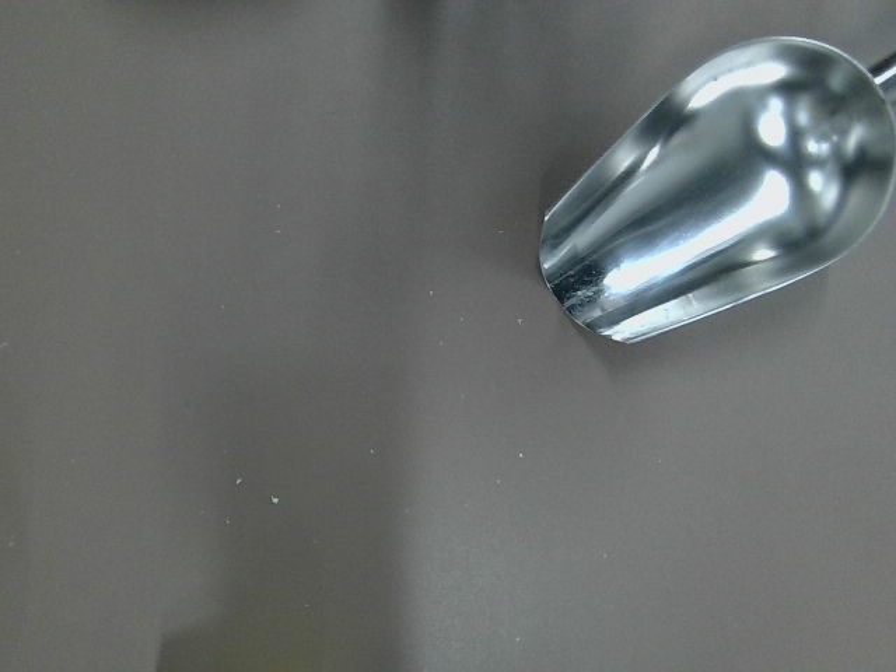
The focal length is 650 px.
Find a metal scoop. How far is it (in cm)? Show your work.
Pixel: (728, 189)
Edge pixels: (677, 82), (781, 289)
Size in the image = √((781 − 677)² + (289 − 82)²) = 232 px
True size ≈ 10.3 cm
Distance from the camera = focal length × true size ÷ size in the image = 650 × 10.3 ÷ 232 = 28.9 cm
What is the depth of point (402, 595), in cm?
30.8
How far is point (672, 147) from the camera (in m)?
0.285
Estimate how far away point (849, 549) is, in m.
0.307
